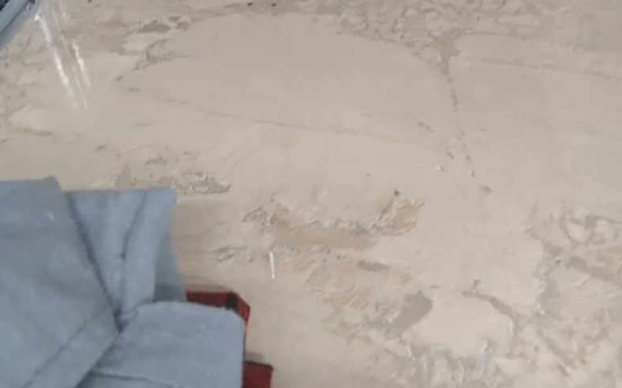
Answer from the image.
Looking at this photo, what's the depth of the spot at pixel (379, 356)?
186 mm

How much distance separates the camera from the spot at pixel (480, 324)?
196 mm

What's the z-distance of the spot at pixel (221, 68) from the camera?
296 mm

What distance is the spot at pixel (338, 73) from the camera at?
294 mm

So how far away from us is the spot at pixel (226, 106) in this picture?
274 mm

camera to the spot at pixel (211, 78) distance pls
290 mm

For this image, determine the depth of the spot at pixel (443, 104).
278 mm

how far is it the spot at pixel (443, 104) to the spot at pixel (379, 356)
137 mm

